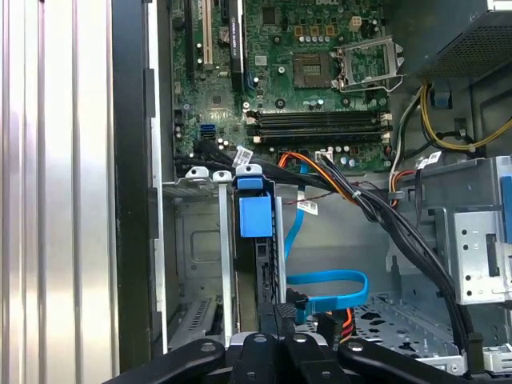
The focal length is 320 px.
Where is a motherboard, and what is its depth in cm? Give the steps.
Position in the image: (258, 64)
Opposite edges: (173, 86), (374, 86)
Size in pixels = 374 − 173 = 201 px
Actual size ≈ 22.7 cm
Depth = focal length × actual size ÷ size in pixels = 320 × 22.7 ÷ 201 = 36.1 cm
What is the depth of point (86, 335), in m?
0.356
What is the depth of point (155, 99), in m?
0.202
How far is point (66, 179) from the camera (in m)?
0.366
